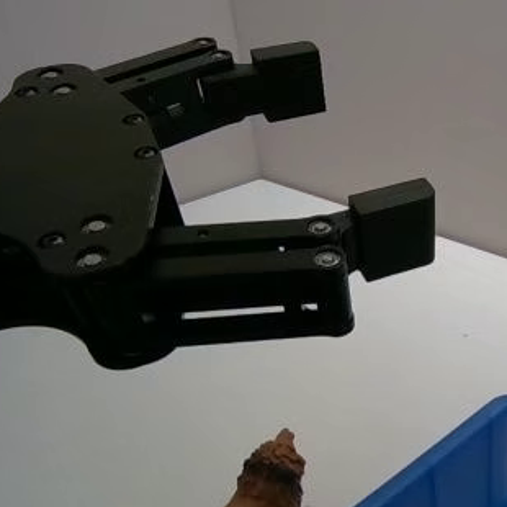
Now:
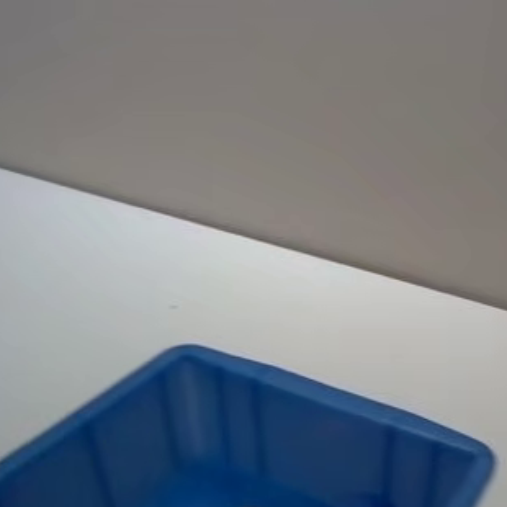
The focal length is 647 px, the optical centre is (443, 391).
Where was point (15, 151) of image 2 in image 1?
[338, 186]
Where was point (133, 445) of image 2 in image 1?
[460, 489]
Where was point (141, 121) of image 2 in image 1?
[449, 160]
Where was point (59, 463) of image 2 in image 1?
[408, 505]
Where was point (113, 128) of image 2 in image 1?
[423, 166]
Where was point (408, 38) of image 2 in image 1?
out of view
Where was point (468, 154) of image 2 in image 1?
out of view
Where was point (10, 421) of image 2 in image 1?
[342, 441]
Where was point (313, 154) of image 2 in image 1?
out of view
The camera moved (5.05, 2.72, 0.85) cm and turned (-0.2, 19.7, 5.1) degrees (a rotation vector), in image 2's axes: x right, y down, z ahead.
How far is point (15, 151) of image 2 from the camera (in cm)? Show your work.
Same point in image 1: (338, 186)
Lens distortion: too large to triangulate
Estimated depth: about 66.9 cm
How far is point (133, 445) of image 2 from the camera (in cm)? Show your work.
Same point in image 1: (460, 489)
Lens distortion: small
Without the rotation = (460, 489) rotated by (0.2, -19.7, -5.1) degrees = (240, 500)
Parallax in x = 240 - 133 = 107 px
Pixels from centre = 240 - 443 = -203 px
Depth = (focal length * move right - pixels from centre * move ahead) / parallax = (647 * 5.05 - (-203) * 0.85) / 107 = (3267.35 - (-172.55)) / 107 = 3439.9 / 107 = 32.1 cm
